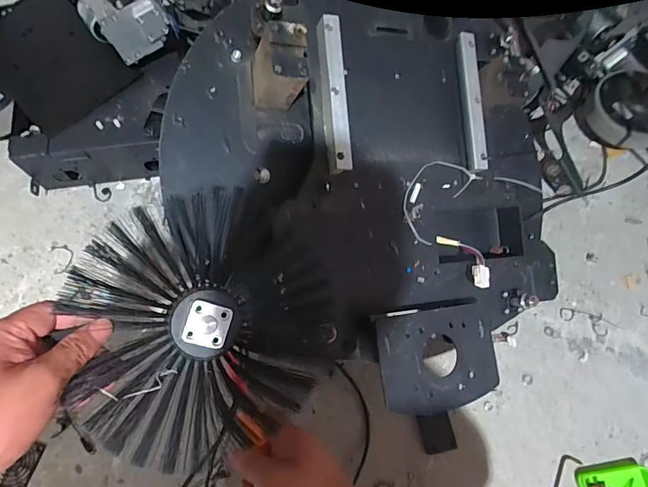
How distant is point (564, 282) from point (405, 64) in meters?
0.441

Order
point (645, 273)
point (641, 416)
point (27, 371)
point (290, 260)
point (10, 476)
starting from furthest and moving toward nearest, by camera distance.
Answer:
point (645, 273) > point (641, 416) > point (10, 476) > point (290, 260) > point (27, 371)

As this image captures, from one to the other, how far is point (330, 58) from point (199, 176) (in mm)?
202

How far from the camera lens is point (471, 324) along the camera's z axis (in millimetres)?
507

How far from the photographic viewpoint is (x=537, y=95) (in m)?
0.703

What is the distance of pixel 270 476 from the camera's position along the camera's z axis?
0.363 meters

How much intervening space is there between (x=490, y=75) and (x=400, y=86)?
13.7 centimetres

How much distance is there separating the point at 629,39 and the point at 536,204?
358mm

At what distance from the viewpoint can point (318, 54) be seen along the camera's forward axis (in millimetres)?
492

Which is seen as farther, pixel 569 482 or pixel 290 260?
pixel 569 482

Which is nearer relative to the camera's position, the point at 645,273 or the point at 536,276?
the point at 536,276

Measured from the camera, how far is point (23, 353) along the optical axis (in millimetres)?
274

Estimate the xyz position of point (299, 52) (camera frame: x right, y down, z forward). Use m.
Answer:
(-0.026, -0.207, 0.449)

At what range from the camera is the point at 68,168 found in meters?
0.633

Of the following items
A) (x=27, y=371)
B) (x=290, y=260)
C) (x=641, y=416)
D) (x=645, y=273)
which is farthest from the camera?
(x=645, y=273)

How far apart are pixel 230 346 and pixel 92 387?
0.362ft

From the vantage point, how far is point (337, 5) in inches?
19.74

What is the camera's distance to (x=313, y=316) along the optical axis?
18.29 inches

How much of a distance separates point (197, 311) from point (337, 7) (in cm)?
39.4

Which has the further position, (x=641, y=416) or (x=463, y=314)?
(x=641, y=416)

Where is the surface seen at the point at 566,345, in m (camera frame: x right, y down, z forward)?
(0.376, 0.157, 0.643)

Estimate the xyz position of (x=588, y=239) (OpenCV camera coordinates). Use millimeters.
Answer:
(451, -7, 706)

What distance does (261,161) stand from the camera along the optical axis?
0.503 m
